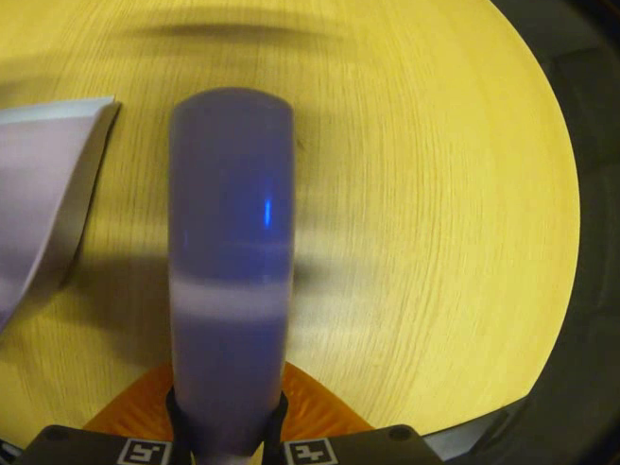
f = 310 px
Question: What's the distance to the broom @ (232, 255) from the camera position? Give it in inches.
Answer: 2.8 inches

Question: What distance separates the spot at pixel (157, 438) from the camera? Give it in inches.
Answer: 2.5 inches

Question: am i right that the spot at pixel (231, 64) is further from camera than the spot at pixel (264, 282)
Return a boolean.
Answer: True

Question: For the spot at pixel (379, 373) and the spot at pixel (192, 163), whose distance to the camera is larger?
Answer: The spot at pixel (379, 373)

